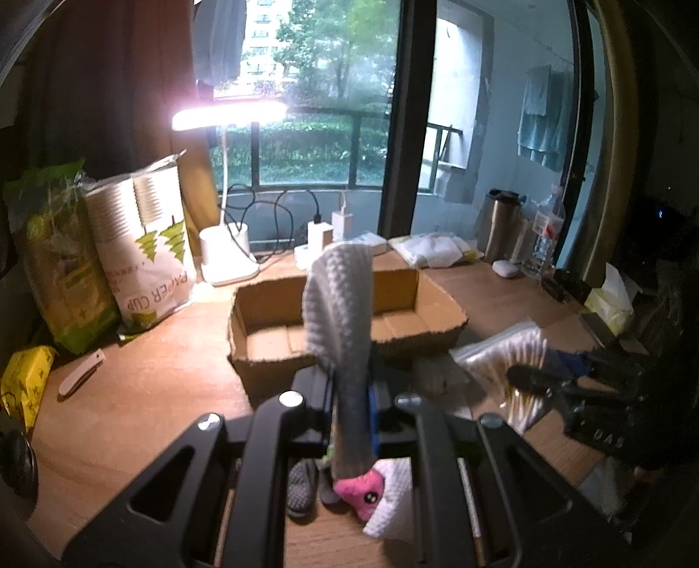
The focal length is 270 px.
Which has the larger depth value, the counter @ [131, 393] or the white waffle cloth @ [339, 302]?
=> the counter
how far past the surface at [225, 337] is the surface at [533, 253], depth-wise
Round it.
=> approx. 0.18 m
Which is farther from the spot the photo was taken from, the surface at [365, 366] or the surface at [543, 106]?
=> the surface at [543, 106]
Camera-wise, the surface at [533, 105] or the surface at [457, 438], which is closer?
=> the surface at [457, 438]
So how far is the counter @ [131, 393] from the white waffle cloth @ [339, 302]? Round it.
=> approx. 0.30 m
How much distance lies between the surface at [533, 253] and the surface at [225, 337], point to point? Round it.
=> approx. 0.64 m
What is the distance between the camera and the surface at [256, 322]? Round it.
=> approx. 0.34 m
